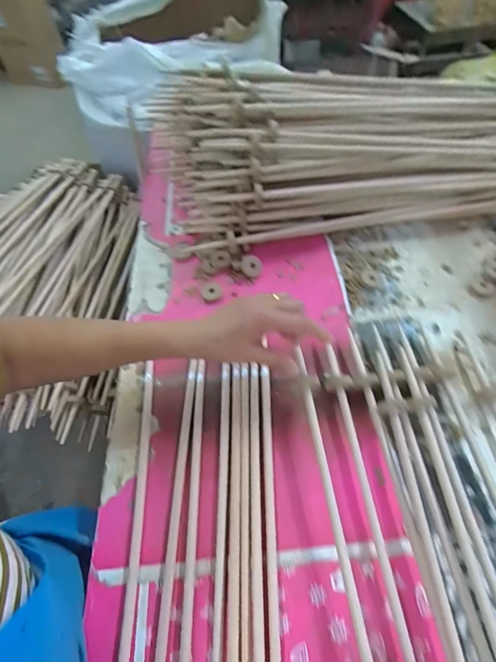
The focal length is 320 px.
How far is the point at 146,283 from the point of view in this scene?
1.783 ft

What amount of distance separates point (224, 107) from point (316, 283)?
12.47 inches

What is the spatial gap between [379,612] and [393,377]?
243mm

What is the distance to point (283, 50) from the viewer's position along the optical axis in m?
1.694

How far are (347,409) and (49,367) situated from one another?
35.2 centimetres

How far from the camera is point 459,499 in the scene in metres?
0.364

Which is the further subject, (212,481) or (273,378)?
(273,378)

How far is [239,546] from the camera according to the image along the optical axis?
346mm

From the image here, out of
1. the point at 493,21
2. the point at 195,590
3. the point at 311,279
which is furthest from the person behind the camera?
the point at 493,21

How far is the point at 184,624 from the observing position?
1.030ft

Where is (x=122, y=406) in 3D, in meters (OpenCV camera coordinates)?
(-0.170, 0.102, 0.433)

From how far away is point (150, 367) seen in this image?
44.7 cm

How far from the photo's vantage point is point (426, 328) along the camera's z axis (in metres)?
0.482

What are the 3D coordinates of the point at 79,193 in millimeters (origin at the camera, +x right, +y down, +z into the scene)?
(-447, -364, 844)

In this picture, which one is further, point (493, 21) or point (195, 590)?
point (493, 21)

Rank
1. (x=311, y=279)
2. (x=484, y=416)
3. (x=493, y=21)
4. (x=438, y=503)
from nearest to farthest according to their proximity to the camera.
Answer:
(x=438, y=503) < (x=484, y=416) < (x=311, y=279) < (x=493, y=21)

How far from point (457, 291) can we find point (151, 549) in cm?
56.3

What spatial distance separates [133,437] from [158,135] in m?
0.672

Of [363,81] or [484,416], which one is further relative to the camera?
[363,81]

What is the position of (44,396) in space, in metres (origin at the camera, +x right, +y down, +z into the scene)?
(-0.365, 0.117, 0.573)

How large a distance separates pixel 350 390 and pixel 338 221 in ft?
0.952

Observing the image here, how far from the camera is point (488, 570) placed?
0.331m

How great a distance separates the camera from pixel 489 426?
40.6 cm
